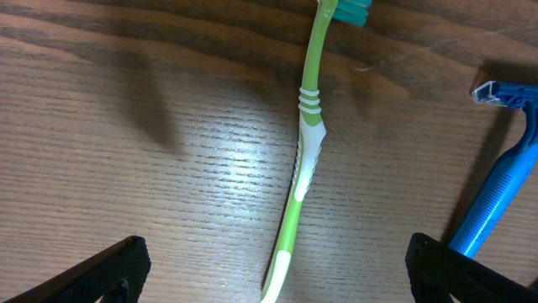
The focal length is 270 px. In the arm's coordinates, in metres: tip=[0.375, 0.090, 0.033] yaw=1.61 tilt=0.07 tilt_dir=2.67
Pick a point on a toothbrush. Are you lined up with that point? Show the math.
Toothbrush: at (300, 168)
Where the gripper would land: (266, 185)
Gap right in the image ≈ 0.016 m
Gap up in the image ≈ 0.014 m
Image right, in the arm's axes = (cos(yaw), sin(yaw)) = (cos(1.61), sin(1.61)) = (-0.039, 0.999)
Image up, in the arm's axes = (-sin(yaw), cos(yaw)) = (-0.999, -0.039)
Move = gap right * image right + gap up * image up = 0.016 * (-0.039, 0.999) + 0.014 * (-0.999, -0.039) = (-0.015, 0.015) m
Target = tip + move = (0.375, 0.090) + (-0.015, 0.015) = (0.360, 0.105) m
Distance to move = sqrt((-0.015)^2 + 0.015^2) = 0.021 m
Lined up (within 0.02 m)? 0.021 >= 0.02, so no
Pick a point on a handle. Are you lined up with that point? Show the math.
Handle: at (273, 273)
Where the gripper would land: (266, 185)
Gap right in the image ≈ 0.004 m
Gap up in the image ≈ -0.050 m
Image right, in the arm's axes = (cos(yaw), sin(yaw)) = (cos(1.61), sin(1.61)) = (-0.039, 0.999)
Image up, in the arm's axes = (-sin(yaw), cos(yaw)) = (-0.999, -0.039)
Move = gap right * image right + gap up * image up = 0.004 * (-0.039, 0.999) + (-0.050) * (-0.999, -0.039) = (0.050, 0.006) m
Target = tip + move = (0.375, 0.090) + (0.050, 0.006) = (0.425, 0.096) m
Distance to move = sqrt(0.050^2 + 0.006^2) = 0.050 m
Lined up (within 0.02 m)? 0.050 >= 0.02, so no
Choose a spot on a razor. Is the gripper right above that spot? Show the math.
Razor: at (497, 194)
Where the gripper would land: (266, 185)
Gap right in the image ≈ 0.105 m
Gap up in the image ≈ 0.004 m
Image right, in the arm's axes = (cos(yaw), sin(yaw)) = (cos(1.61), sin(1.61)) = (-0.039, 0.999)
Image up, in the arm's axes = (-sin(yaw), cos(yaw)) = (-0.999, -0.039)
Move = gap right * image right + gap up * image up = 0.105 * (-0.039, 0.999) + 0.004 * (-0.999, -0.039) = (-0.008, 0.105) m
Target = tip + move = (0.375, 0.090) + (-0.008, 0.105) = (0.367, 0.195) m
Distance to move = sqrt((-0.008)^2 + 0.105^2) = 0.105 m
Lined up (within 0.02 m)? 0.105 >= 0.02, so no
